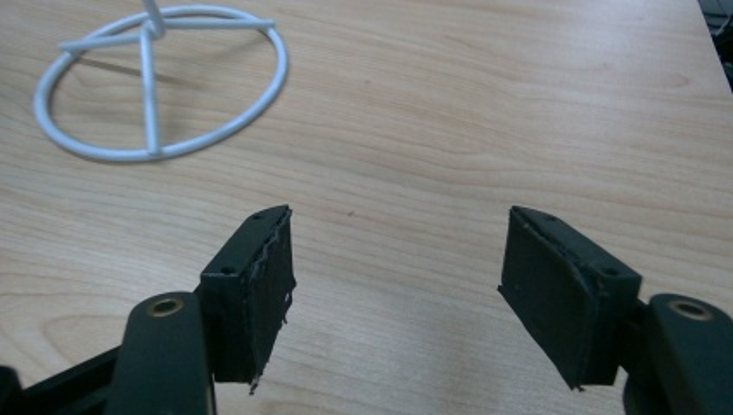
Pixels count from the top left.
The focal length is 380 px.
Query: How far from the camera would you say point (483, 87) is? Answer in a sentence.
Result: From the lens, point (483, 87) is about 20.9 centimetres away.
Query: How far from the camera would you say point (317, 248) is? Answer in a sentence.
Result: From the lens, point (317, 248) is about 15.2 centimetres away.
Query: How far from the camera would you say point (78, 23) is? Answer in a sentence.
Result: From the lens, point (78, 23) is about 25.0 centimetres away.
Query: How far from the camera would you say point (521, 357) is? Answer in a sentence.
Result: From the lens, point (521, 357) is about 12.8 centimetres away.
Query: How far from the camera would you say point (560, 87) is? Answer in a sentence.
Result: From the lens, point (560, 87) is about 20.9 centimetres away.
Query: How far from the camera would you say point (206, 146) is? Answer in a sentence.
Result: From the lens, point (206, 146) is about 18.4 centimetres away.
